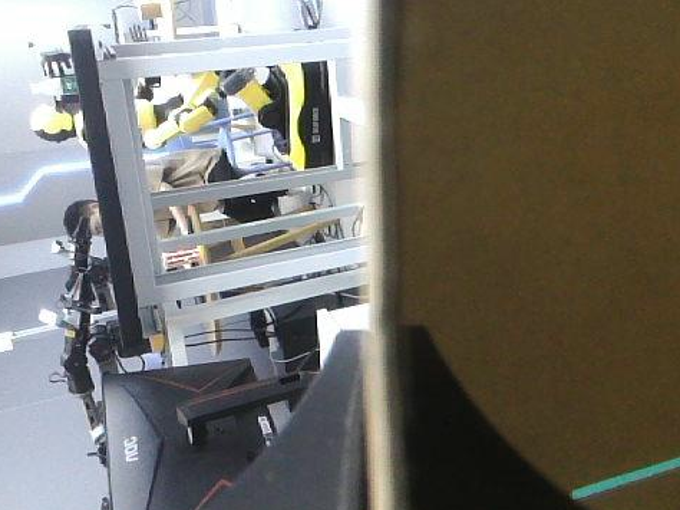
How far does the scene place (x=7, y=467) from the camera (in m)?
3.42

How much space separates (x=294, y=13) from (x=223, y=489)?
249.1 cm

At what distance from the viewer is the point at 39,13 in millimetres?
4417

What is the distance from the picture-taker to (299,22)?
328.3cm

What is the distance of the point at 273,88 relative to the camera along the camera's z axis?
9.558 feet

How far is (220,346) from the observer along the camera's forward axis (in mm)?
2224

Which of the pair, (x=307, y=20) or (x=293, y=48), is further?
(x=307, y=20)

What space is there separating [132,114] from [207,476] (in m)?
0.76

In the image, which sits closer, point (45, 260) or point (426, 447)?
point (426, 447)

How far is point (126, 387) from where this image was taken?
171.6 centimetres

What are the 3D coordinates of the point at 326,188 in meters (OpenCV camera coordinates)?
(-0.059, -0.285, 3.046)

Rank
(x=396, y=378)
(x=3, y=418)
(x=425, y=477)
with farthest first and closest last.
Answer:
(x=3, y=418) → (x=396, y=378) → (x=425, y=477)

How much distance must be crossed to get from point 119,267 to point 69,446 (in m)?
2.24

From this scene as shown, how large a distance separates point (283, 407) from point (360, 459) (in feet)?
4.98

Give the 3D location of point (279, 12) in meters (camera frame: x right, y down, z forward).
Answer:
(-0.310, -1.229, 3.528)

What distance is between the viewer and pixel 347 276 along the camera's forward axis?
1.94 m

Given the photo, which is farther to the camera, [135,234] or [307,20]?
[307,20]

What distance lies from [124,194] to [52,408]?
8.350ft

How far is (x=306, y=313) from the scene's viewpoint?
205.7cm

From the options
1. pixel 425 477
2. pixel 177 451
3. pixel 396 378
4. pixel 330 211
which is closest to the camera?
pixel 425 477

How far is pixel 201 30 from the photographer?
3.91 metres

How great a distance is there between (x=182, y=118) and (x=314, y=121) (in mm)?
548

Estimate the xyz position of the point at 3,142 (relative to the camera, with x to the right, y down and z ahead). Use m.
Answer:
(-2.100, -0.710, 4.557)
